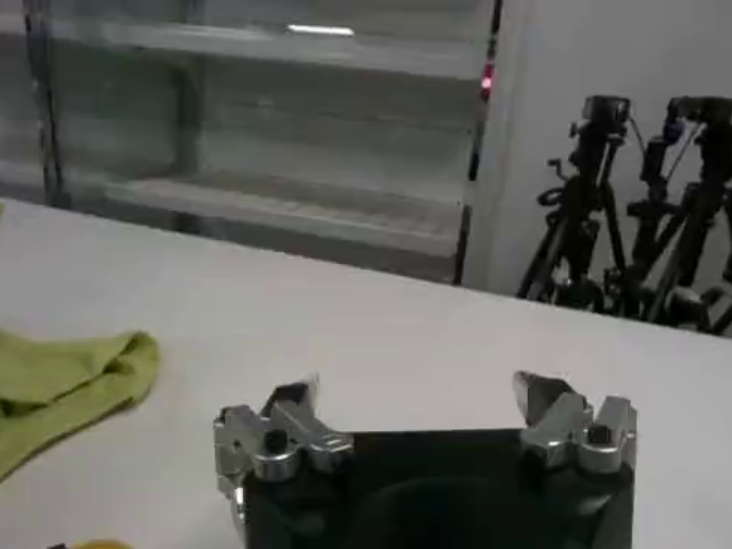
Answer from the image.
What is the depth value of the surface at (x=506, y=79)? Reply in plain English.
In camera coordinates, the surface at (x=506, y=79) has a depth of 132.9 cm.
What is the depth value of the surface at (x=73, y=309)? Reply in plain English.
In camera coordinates, the surface at (x=73, y=309) has a depth of 47.1 cm.
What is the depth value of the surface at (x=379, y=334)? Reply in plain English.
In camera coordinates, the surface at (x=379, y=334) has a depth of 46.3 cm.
